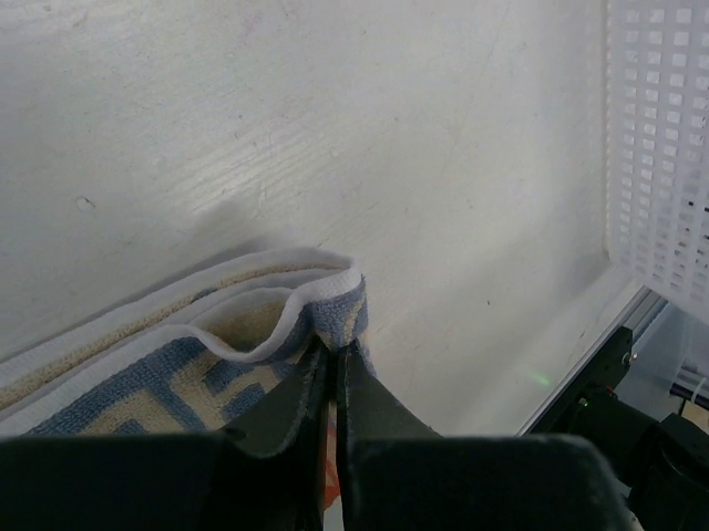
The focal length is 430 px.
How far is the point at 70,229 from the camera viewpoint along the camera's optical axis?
4.94 inches

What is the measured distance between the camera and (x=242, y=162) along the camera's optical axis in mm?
150

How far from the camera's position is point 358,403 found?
0.087 m

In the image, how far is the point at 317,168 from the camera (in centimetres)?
16.8

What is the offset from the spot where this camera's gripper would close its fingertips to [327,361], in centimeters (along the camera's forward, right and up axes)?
(-3.1, -0.1, -0.1)

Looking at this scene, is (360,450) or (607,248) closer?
(360,450)

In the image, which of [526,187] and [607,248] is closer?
[526,187]

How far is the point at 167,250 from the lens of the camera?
144 mm

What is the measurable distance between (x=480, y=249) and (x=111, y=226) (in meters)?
0.188

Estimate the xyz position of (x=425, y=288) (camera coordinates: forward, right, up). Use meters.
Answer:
(0.232, 0.034, -0.010)

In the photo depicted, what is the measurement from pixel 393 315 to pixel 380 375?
0.035 meters

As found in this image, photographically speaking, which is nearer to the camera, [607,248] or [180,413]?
[180,413]

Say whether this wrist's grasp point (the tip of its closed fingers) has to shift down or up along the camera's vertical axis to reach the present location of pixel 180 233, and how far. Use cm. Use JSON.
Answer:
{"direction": "up", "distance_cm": 3.6}

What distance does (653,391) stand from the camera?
0.597 m

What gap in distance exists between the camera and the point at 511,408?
35.0 centimetres

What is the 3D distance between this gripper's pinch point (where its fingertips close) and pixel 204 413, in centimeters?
5.6

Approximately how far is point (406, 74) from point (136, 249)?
124 millimetres

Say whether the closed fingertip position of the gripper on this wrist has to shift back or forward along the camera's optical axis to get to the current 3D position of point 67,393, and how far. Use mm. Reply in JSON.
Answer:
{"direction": "back", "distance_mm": 22}

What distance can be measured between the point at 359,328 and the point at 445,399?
17.1cm

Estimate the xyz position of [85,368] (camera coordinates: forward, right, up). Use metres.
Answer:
(0.127, -0.082, -0.030)

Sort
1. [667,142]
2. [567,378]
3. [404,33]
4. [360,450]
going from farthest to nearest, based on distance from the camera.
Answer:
[567,378]
[667,142]
[404,33]
[360,450]

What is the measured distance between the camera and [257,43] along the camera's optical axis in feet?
0.458

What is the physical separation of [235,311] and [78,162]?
6.3cm

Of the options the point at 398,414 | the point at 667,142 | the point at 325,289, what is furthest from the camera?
the point at 667,142

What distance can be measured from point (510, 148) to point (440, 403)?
163 millimetres

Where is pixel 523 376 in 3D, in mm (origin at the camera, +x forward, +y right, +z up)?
(343, 129, -86)

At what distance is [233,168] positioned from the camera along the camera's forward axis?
14.8cm
